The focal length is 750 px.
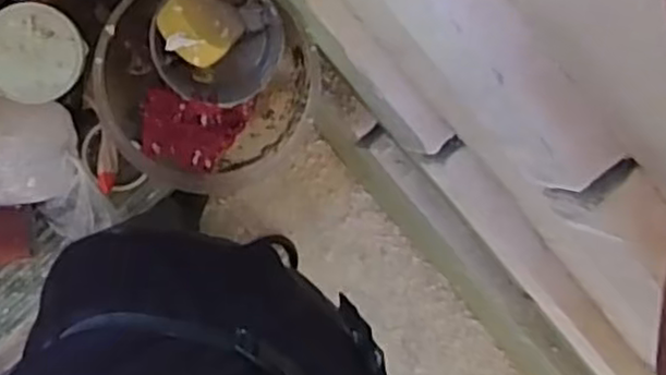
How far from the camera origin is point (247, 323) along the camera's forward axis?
0.527 m

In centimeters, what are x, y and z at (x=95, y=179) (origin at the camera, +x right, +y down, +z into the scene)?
(-28.9, -1.0, 89.2)

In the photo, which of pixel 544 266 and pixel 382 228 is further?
pixel 382 228

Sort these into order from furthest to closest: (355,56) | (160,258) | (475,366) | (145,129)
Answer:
(475,366), (145,129), (355,56), (160,258)

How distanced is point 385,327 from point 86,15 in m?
0.972

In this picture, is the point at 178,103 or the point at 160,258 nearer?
the point at 160,258

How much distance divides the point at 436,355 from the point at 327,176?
45.6 centimetres

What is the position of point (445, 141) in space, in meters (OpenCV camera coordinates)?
(0.112, -0.047, 0.780)

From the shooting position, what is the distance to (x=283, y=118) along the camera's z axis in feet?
3.119

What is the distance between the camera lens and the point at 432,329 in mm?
1637

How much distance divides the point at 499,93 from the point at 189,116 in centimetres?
41.7

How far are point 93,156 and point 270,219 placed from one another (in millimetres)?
649

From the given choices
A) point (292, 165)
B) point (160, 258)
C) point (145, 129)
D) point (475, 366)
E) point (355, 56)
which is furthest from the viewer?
point (475, 366)

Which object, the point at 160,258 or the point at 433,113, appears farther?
the point at 433,113

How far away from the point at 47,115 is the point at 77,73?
0.304ft

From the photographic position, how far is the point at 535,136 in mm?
514

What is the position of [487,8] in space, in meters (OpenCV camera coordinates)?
(0.095, -0.111, 0.479)

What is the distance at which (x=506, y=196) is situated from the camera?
0.778 metres

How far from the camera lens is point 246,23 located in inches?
35.14

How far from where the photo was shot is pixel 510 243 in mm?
810

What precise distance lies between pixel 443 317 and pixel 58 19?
1108 millimetres

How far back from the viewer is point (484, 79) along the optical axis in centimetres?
50.4

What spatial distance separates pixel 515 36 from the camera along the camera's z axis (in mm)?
479
